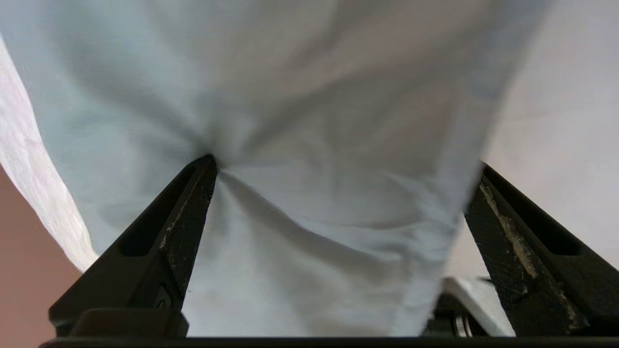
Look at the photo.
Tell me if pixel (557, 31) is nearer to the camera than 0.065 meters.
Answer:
no
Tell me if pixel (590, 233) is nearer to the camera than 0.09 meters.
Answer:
no
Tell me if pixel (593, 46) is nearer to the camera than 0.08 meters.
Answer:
no
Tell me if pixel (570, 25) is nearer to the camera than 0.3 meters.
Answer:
yes
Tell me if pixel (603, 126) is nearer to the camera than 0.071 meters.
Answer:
no
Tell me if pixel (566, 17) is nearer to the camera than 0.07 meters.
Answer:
no
